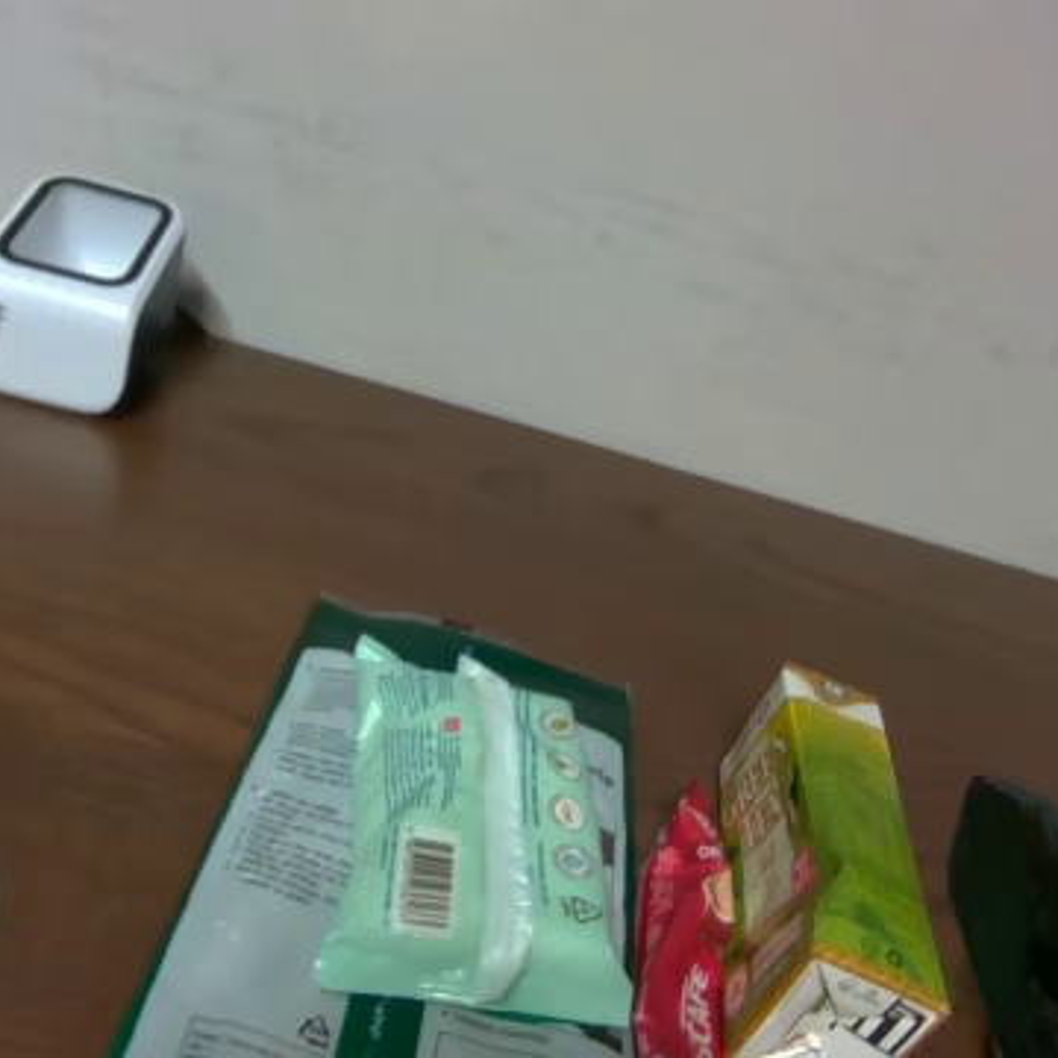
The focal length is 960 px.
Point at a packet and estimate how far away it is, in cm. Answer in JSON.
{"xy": [686, 909], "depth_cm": 29.6}
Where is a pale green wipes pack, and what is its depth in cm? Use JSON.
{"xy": [477, 897], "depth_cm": 25.9}
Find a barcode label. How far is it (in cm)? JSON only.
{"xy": [424, 862], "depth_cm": 26.2}
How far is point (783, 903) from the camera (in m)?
0.282
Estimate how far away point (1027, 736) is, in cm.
46.2
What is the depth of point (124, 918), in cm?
26.3
